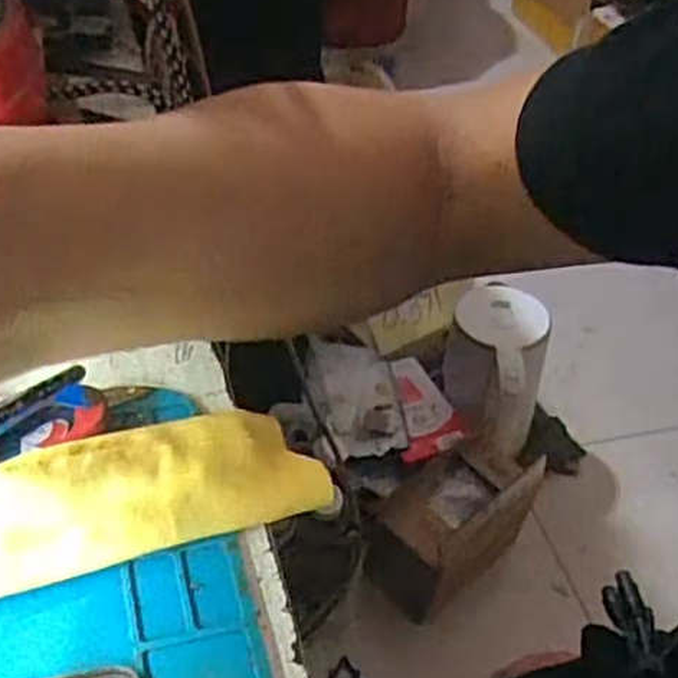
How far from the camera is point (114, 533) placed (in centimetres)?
24.3

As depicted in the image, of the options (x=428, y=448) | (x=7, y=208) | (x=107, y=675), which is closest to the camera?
(x=7, y=208)

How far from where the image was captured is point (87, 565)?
0.238m

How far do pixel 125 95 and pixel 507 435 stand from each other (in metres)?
0.878

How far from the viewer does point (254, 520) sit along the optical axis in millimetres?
254

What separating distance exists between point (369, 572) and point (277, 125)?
0.923 metres

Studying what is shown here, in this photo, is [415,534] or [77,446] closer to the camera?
[77,446]

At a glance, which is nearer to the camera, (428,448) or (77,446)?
(77,446)

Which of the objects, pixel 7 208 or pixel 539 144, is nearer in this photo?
pixel 7 208

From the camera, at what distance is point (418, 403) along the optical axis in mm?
1232

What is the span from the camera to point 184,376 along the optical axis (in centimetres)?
29.9

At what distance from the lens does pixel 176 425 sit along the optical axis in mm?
275

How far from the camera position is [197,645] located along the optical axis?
22.7 centimetres

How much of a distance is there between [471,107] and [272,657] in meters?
0.217

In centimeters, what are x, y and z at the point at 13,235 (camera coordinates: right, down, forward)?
(-6.7, -2.1, 17.9)

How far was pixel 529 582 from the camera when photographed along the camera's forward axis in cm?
120.1

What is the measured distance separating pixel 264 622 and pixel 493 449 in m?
0.982

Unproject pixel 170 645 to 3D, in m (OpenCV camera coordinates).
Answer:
(-0.045, 0.082, 0.226)

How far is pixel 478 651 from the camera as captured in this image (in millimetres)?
1128

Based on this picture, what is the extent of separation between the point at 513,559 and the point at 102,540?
1.052 meters

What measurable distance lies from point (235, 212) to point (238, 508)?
0.087 m

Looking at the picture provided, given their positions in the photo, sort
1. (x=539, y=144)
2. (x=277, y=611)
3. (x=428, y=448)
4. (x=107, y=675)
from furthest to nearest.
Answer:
(x=428, y=448) → (x=539, y=144) → (x=277, y=611) → (x=107, y=675)

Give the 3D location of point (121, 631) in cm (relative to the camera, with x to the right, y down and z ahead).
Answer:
(-5.8, 7.8, 22.7)
